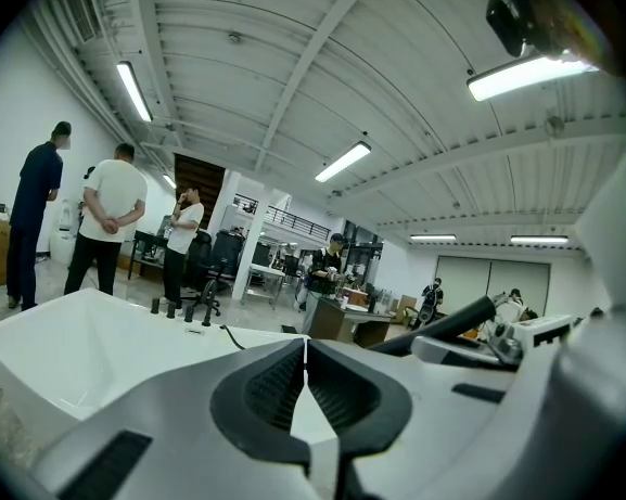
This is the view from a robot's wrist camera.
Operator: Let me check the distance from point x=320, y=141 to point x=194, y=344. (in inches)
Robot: approx. 109.4 inches
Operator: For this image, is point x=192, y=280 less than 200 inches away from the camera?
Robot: yes
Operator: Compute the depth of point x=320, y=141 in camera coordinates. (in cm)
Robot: approx. 226.8 centimeters
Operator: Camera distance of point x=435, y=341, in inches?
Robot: approx. 5.4 inches
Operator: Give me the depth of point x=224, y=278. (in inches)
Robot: approx. 129.1 inches
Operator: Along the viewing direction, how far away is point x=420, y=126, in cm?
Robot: approx. 148.5 centimeters
